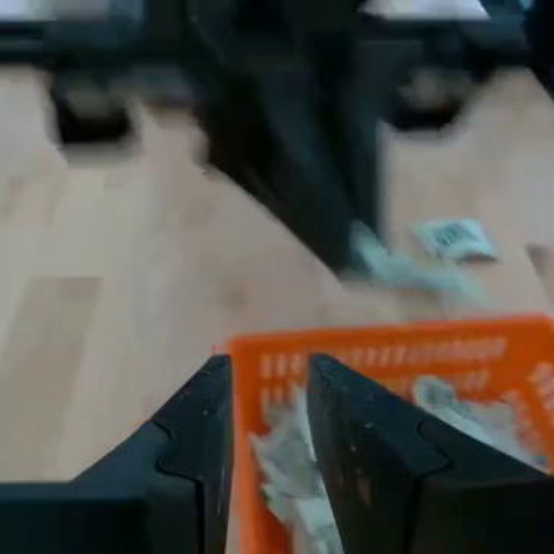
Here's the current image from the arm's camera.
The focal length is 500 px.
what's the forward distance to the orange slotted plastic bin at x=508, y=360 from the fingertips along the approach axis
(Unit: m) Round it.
0.11 m.
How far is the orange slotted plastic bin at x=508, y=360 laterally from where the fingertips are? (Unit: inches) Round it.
5 in right.
